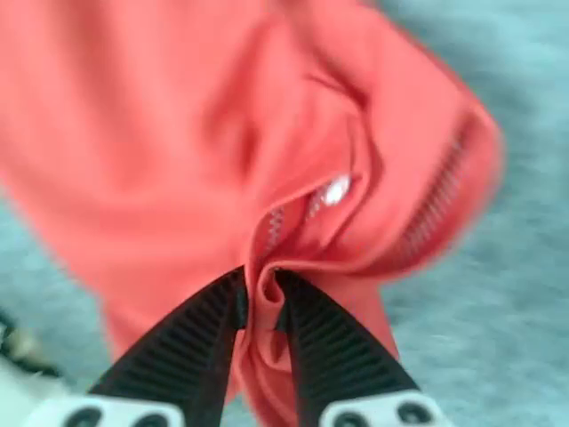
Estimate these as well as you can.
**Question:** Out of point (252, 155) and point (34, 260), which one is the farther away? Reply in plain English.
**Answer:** Seen from the camera, of point (252, 155) and point (34, 260) the further one is point (34, 260).

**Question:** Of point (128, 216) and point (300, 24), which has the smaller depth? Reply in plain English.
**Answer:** Measured from the camera, the closer of point (128, 216) and point (300, 24) is point (300, 24).

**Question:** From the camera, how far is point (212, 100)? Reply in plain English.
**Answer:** As far as I can tell, point (212, 100) is 12.8 centimetres from the camera.

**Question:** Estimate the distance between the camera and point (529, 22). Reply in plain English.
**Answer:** The photo places point (529, 22) at a depth of 11.6 centimetres.

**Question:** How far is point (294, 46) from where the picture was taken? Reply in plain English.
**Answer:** As far as I can tell, point (294, 46) is 11.8 centimetres from the camera.

